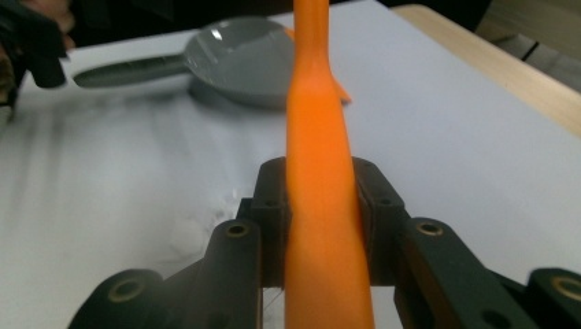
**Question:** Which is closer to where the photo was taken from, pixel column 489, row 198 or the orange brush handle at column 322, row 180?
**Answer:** That's the orange brush handle at column 322, row 180.

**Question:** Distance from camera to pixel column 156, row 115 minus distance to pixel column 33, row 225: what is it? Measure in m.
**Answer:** Pixel column 156, row 115 is farther by 0.08 m.

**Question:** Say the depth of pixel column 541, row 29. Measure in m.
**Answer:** 1.21 m from the camera.

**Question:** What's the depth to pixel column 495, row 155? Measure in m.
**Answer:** Roughly 0.25 m.

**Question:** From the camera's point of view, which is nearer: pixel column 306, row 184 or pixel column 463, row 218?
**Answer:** Pixel column 306, row 184, by the look of it.

